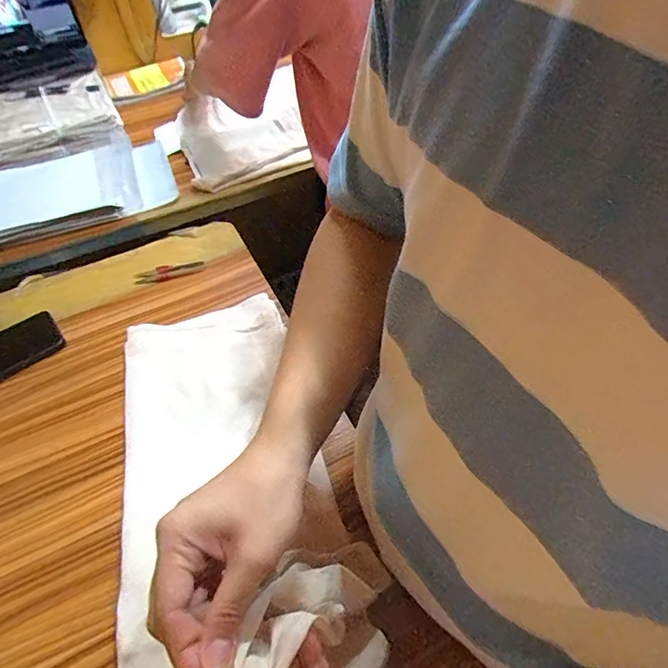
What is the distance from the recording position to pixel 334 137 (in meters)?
0.67

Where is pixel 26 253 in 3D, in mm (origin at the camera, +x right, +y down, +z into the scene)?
(-495, -129, 756)

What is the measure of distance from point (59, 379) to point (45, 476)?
130mm

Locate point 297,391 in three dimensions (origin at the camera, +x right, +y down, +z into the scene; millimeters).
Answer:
(-27, 42, 348)

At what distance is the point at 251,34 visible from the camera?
614mm

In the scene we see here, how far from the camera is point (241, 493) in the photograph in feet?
0.98

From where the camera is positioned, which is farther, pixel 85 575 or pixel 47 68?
pixel 47 68

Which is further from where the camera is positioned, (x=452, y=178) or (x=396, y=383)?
(x=396, y=383)

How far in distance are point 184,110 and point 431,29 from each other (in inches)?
37.35

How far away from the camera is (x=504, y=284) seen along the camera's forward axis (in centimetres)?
21.0

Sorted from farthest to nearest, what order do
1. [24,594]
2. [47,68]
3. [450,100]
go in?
[47,68] > [24,594] > [450,100]

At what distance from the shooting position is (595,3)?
0.485 ft

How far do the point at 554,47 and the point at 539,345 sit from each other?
113mm

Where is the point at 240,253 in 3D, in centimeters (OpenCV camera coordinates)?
(-14.4, -12.4, 72.1)

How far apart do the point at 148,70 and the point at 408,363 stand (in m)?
1.18

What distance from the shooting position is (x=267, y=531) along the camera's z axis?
292mm

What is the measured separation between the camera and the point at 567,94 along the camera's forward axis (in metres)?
0.16

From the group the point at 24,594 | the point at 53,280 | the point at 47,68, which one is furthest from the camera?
the point at 47,68

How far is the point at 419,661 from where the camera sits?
38.3 cm

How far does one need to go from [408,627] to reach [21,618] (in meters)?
0.34

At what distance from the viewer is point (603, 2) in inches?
5.75

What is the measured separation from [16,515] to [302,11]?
647 mm
